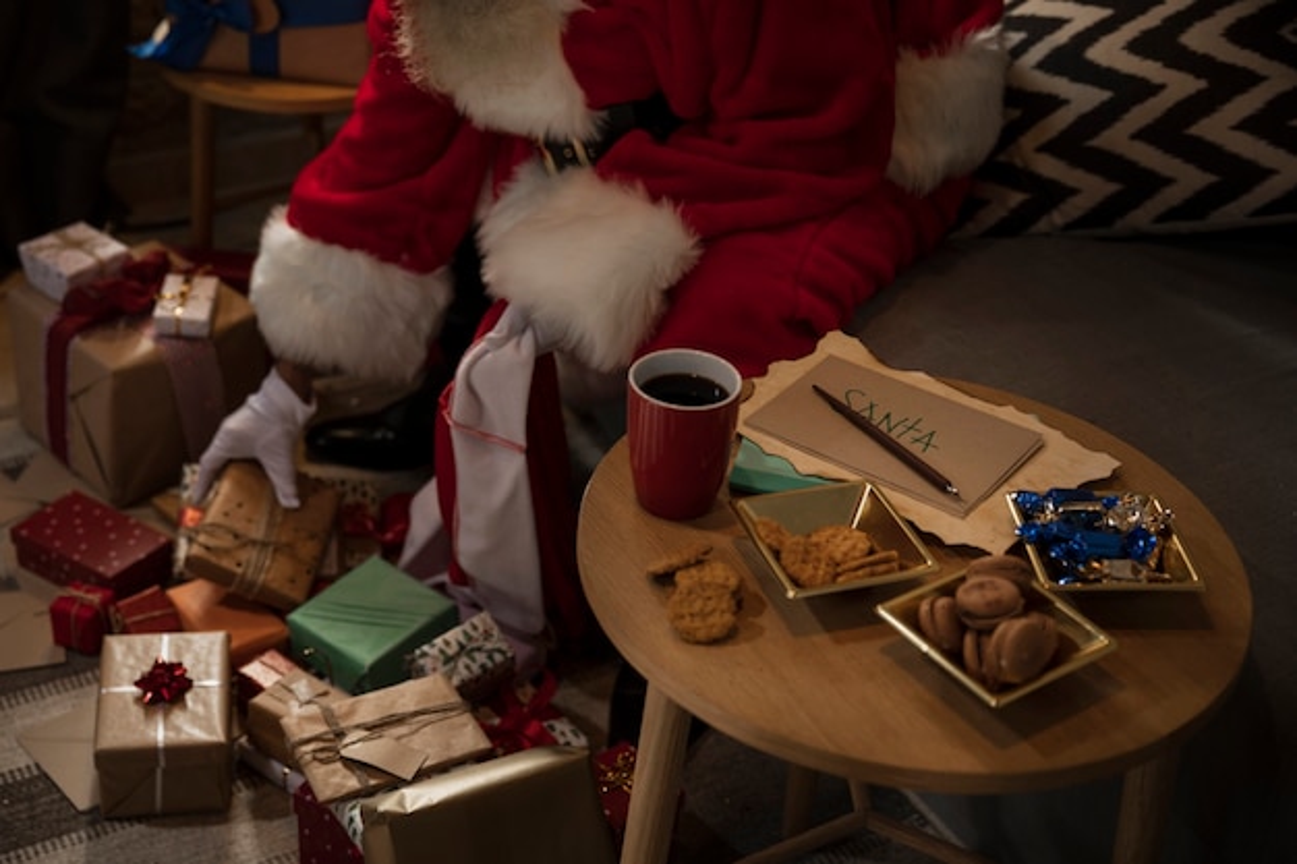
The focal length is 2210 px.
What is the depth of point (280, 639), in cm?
215.2
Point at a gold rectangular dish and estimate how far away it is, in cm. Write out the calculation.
Pixel: (1039, 599)
Opposite edges: (879, 614), (1115, 649)
Apparent size = √((1115 − 879)² + (649 − 614)²) = 239 px
True size ≈ 16.4 cm
Distance from the camera = focal length × true size / apparent size = 2210 × 16.4 / 239 = 151.6 cm
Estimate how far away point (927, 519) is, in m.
1.641
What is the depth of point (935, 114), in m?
2.133
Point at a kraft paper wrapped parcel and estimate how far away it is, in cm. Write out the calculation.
Pixel: (164, 724)
Opposite edges: (160, 813), (170, 635)
Apparent size = √((170 − 160)² + (813 − 635)²) = 178 px
True size ≈ 16.0 cm
Distance from the camera = focal length × true size / apparent size = 2210 × 16.0 / 178 = 198.7 cm
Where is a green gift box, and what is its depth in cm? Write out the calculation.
Pixel: (367, 626)
Opposite edges: (293, 651), (450, 599)
Apparent size = √((450 − 293)² + (651 − 599)²) = 165 px
True size ≈ 15.7 cm
Distance from the camera = focal length × true size / apparent size = 2210 × 15.7 / 165 = 210.3 cm
